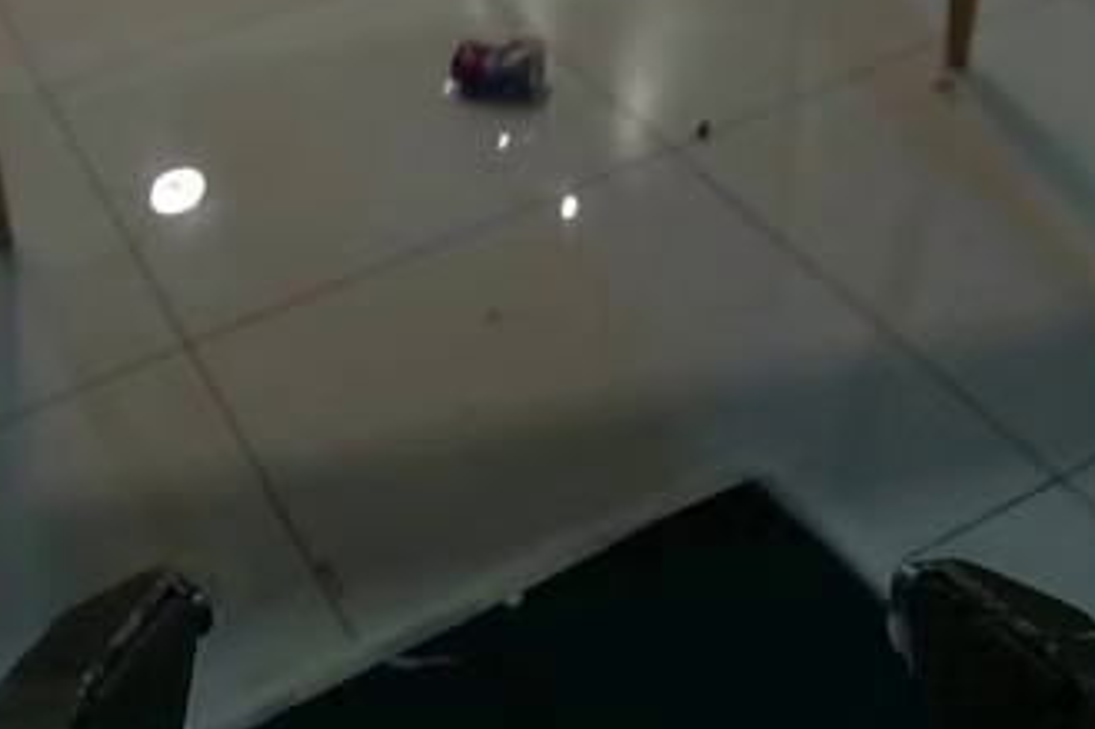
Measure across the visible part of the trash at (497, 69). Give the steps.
True size ≈ 10.6 cm
Edges: (450, 69), (547, 69)
Size in pixels = 547 − 450 = 97 px
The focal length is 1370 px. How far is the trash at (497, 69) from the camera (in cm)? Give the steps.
Distance from the camera = focal length × true size ÷ size in pixels = 1370 × 10.6 ÷ 97 = 149.7 cm
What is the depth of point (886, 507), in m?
1.060
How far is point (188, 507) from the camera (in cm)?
112.8
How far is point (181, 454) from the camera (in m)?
1.171
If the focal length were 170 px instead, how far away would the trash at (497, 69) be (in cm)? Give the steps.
Distance from the camera = focal length × true size ÷ size in pixels = 170 × 10.6 ÷ 97 = 18.6 cm
